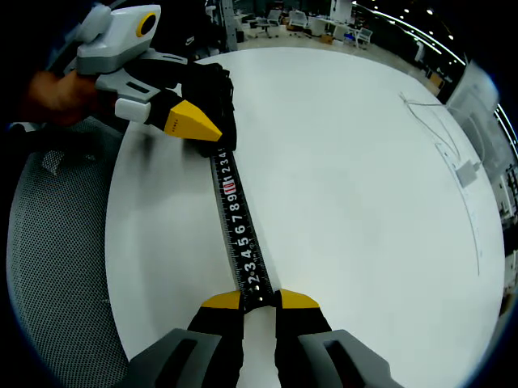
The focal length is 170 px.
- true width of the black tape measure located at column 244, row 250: 2.3 centimetres.
